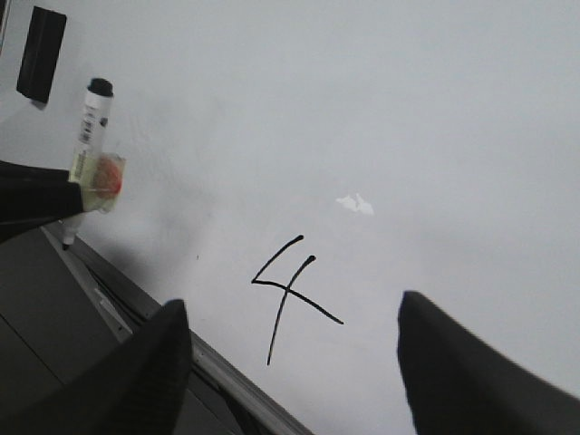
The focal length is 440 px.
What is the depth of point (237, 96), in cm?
38.8
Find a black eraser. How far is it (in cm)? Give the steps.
Location: (41, 54)
Edges: (24, 51), (57, 59)
Size in pixels = √((57 - 24)² + (59 - 51)²) = 34 px
True size ≈ 4.4 cm
Depth = focal length · true size / size in pixels = 440 · 4.4 / 34 = 56.9 cm
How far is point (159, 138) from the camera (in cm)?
45.7
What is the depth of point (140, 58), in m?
0.486
